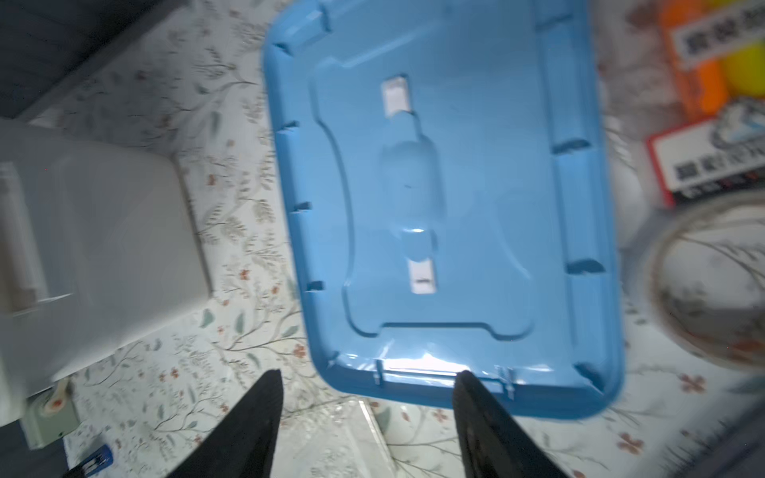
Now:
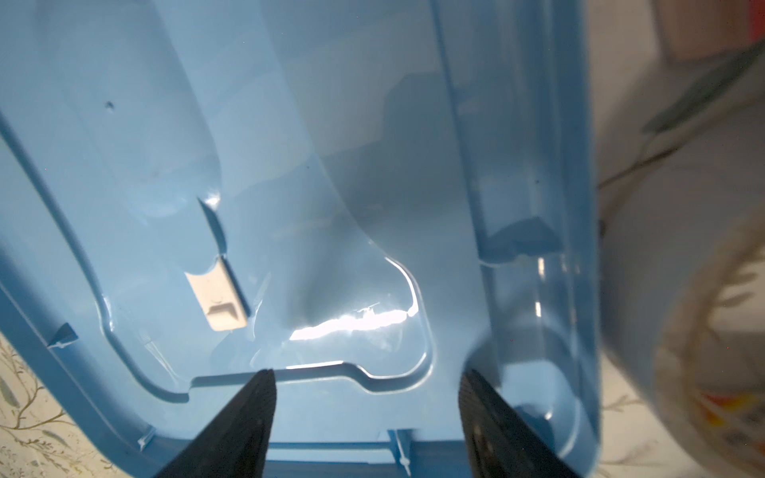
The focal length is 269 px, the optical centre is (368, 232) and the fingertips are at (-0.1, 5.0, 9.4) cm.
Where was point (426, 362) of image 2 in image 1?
[530, 327]
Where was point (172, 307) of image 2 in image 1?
[392, 278]
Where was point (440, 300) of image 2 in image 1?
[543, 292]
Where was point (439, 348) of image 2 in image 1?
[539, 320]
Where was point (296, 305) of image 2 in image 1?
[464, 285]
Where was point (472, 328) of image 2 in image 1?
[559, 310]
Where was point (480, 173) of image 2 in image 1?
[568, 233]
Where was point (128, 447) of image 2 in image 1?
[323, 363]
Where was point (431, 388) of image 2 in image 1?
[531, 342]
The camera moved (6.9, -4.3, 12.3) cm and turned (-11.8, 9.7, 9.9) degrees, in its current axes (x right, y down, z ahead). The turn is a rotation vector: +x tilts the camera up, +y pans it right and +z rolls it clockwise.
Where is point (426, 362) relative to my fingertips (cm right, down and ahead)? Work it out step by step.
Same point in image 1: (530, 327)
Lens distortion: small
Corrected for the turn = (530, 327) rotated by (11.8, -9.7, -9.9) degrees = (476, 241)
Shift in y = 241 − 362 = -121 px
Pixels from centre = 241 − 232 = 9 px
Depth = (focal length × move down − pixels from centre × move ahead) / shift = (269 × (-4.3) − 9 × 12.3) / (-121) = (-1156.7 − 110.7) / (-121) = -1267.4 / (-121) = 10.5 cm
Right of the camera ≈ 2.3 cm
Down from the camera ≈ 4.8 cm
From the fingertips = (right, down, depth) − fingertips = (2.3, 4.8, 10.5) − (-0.1, 5.0, 9.4) = (2.4, -0.2, 1.1) cm
Between the fingers? maybe
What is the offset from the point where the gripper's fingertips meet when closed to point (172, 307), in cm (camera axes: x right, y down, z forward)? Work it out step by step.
Same point in image 1: (392, 278)
Lens distortion: small
Corrected for the turn = (392, 278) rotated by (11.8, -9.7, -9.9) degrees = (349, 221)
Shift in x = 349 − 172 = 177 px
Pixels from centre = 349 − 368 = -19 px
Depth = (focal length × move right − pixels from centre × move ahead) / shift = (269 × 6.9 − (-19) × 12.3) / 177 = (1856.1 − (-233.7)) / 177 = 2089.8 / 177 = 11.8 cm
Right of the camera ≈ -8.6 cm
Down from the camera ≈ 3.1 cm
From the fingertips = (right, down, depth) − fingertips = (-8.6, 3.1, 11.8) − (-0.1, 5.0, 9.4) = (-8.5, -1.9, 2.4) cm
Between the fingers? no
